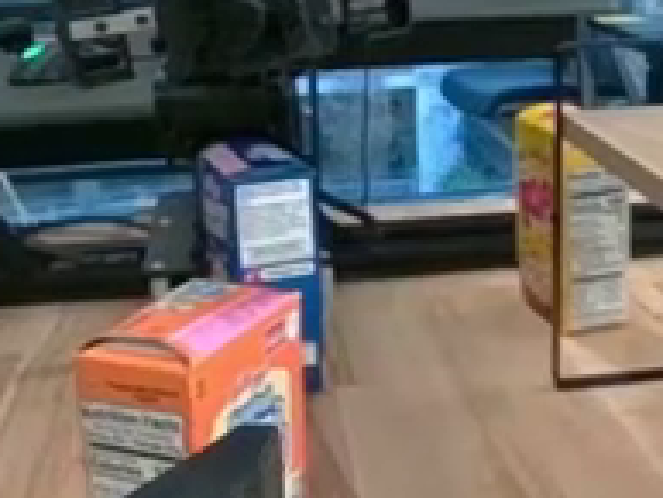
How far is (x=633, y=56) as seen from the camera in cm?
283.8

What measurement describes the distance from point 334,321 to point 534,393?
0.520ft

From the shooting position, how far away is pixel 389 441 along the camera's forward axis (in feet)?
1.761

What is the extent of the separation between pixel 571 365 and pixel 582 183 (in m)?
0.102

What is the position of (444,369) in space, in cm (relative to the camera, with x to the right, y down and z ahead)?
(6.5, 6.7, 61.4)

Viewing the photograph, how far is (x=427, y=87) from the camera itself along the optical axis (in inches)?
137.67

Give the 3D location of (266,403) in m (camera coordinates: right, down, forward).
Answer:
(-0.020, 0.051, 0.372)

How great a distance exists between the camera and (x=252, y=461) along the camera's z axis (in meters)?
0.097

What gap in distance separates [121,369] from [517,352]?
0.343 meters

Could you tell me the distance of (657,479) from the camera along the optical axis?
487mm

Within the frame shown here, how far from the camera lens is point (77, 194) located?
1101mm

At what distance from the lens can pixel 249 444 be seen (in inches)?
3.97

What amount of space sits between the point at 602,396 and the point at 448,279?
0.210 m

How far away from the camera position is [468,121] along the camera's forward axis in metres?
3.538

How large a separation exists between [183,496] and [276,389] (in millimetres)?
291

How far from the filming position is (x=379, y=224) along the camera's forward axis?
826 mm

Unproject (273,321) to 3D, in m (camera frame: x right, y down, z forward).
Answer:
(-0.018, 0.024, 0.371)

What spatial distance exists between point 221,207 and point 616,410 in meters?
0.224
